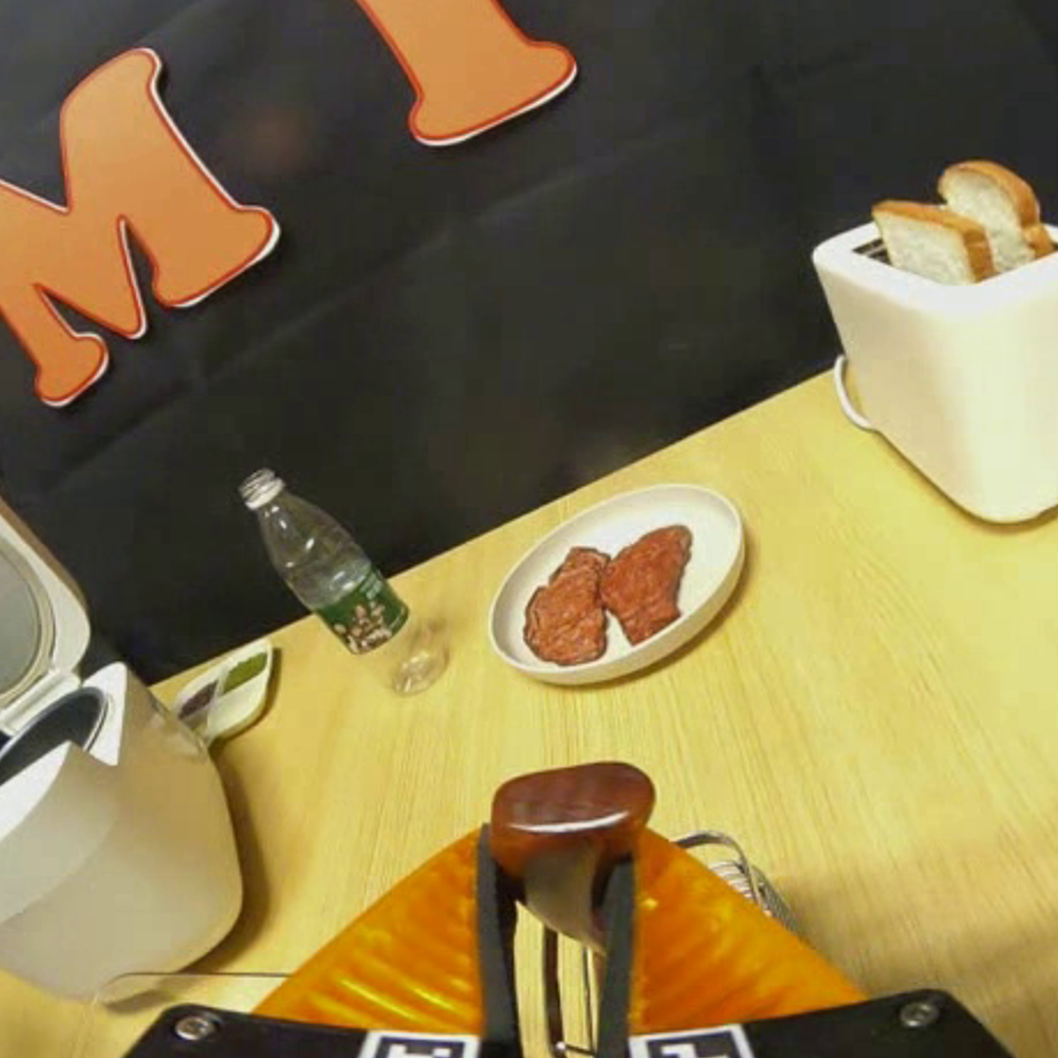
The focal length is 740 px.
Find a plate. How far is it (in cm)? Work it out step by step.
Location: (678, 503)
Edges: (496, 648), (742, 525)
Size in the image = sqrt((742 - 496)^2 + (648 - 525)^2) = 275 px
Actual size ≈ 20.2 cm
Distance from the camera = focal length * actual size / size in the image = 740 * 20.2 / 275 = 54.4 cm
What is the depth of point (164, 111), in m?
0.541
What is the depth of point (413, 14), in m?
0.512
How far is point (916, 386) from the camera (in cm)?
37.1
